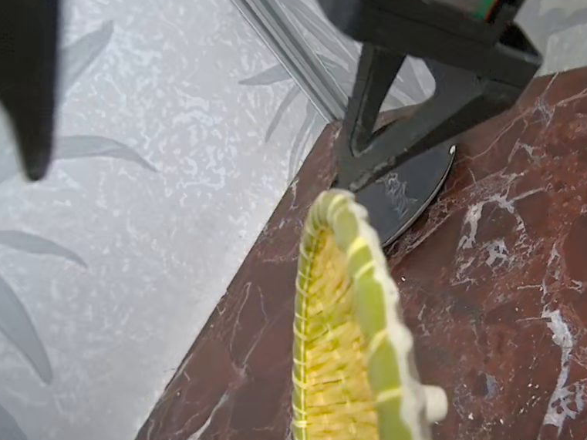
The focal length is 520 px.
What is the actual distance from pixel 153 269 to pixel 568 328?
1.638ft

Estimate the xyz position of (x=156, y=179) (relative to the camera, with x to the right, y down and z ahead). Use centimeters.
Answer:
(-14.6, -3.9, 69.6)

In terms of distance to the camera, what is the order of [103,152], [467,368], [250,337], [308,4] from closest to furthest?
1. [467,368]
2. [250,337]
3. [103,152]
4. [308,4]

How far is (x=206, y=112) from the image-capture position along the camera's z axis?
2.412 feet

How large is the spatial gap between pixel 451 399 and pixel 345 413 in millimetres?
218

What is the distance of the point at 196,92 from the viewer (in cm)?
73.1

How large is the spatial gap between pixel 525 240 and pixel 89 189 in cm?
47.2

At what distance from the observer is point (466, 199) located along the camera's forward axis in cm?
47.7

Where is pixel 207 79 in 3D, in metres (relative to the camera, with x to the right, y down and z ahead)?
(-0.094, -0.159, 0.740)

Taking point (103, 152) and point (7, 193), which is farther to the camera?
point (103, 152)

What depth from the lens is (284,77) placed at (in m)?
0.804

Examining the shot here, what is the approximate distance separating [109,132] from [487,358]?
0.490 metres

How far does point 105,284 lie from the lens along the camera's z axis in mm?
656

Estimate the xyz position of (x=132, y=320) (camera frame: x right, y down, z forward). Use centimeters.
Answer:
(-17.2, 11.2, 66.6)

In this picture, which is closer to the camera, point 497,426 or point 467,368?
point 497,426

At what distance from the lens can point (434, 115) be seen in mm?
168

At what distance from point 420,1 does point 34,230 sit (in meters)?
0.574

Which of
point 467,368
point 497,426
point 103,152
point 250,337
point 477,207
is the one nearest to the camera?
point 497,426

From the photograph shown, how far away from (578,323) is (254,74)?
0.571 meters

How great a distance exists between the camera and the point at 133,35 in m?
0.695

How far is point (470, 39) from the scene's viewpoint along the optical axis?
13.5cm

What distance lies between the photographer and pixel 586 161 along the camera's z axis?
1.309 feet
